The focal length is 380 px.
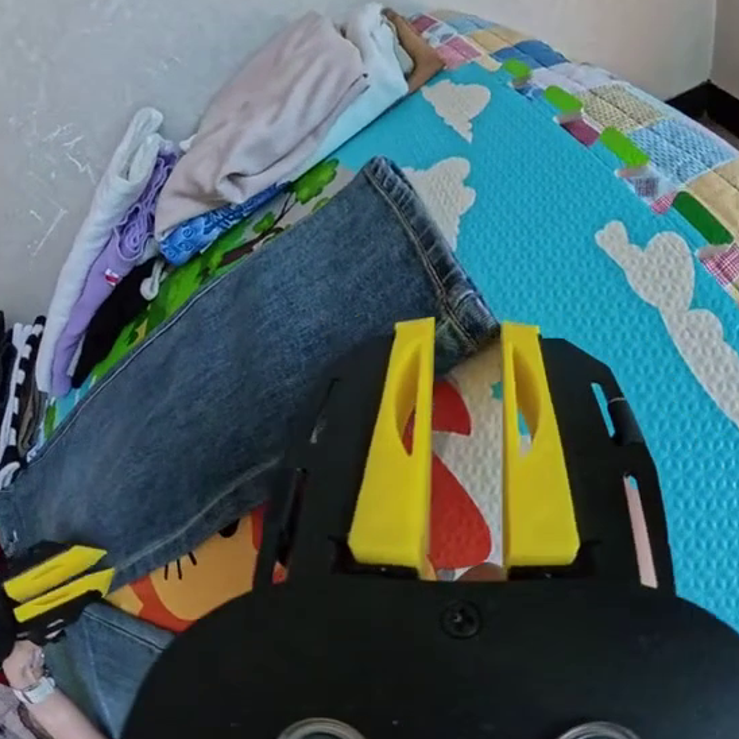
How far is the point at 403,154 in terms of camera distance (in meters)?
0.315

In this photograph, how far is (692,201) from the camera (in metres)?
0.152

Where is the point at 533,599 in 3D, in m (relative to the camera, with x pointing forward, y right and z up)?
(0.047, 0.022, -0.035)

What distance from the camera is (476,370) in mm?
203

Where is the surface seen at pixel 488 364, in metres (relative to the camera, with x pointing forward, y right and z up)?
(0.200, 0.065, 0.002)

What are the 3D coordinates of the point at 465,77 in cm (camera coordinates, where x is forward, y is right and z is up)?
(31.2, 8.6, 30.3)

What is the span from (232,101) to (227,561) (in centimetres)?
57.7

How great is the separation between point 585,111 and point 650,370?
0.215 meters

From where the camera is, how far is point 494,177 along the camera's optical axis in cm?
24.2

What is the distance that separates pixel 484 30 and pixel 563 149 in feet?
1.088

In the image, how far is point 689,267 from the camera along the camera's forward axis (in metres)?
0.146

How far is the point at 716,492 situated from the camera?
4.57 inches

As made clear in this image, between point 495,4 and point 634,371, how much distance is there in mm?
794

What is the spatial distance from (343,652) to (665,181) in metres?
0.268

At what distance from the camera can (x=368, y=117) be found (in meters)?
0.362

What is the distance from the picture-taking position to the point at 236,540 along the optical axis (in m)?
0.267

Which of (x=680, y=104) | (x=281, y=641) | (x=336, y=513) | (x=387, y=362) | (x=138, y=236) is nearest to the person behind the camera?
(x=281, y=641)

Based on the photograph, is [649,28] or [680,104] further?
[680,104]

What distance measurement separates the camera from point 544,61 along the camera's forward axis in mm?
299

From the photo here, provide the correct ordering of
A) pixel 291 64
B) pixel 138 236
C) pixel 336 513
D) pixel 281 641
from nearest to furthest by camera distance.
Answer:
pixel 281 641, pixel 336 513, pixel 291 64, pixel 138 236

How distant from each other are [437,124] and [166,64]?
56.1 cm

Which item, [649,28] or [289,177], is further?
[649,28]

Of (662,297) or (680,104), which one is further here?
(680,104)
